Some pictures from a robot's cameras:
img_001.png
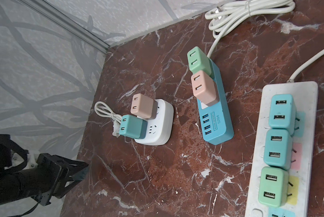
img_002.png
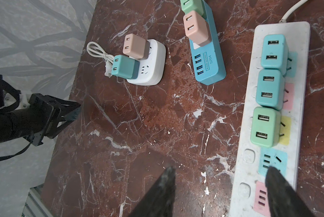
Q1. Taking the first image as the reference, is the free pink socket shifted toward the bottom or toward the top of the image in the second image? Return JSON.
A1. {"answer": "toward the top"}

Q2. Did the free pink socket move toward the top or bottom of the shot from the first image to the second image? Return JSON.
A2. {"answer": "top"}

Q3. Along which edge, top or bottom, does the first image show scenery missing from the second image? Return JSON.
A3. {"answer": "top"}

